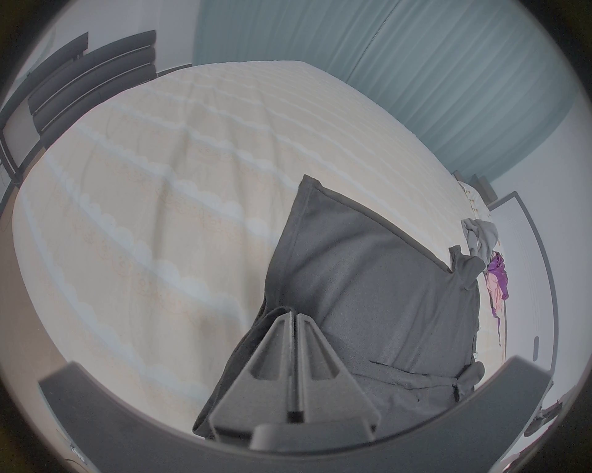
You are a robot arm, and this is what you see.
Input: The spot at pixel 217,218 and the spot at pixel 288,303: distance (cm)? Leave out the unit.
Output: 10.1
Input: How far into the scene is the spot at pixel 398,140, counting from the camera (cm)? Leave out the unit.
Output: 50.5
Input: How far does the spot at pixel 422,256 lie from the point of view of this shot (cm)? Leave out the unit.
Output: 23.4
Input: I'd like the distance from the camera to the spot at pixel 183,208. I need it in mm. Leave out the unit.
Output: 131
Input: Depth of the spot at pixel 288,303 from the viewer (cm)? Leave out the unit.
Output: 13.0
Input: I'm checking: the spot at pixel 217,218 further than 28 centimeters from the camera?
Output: no
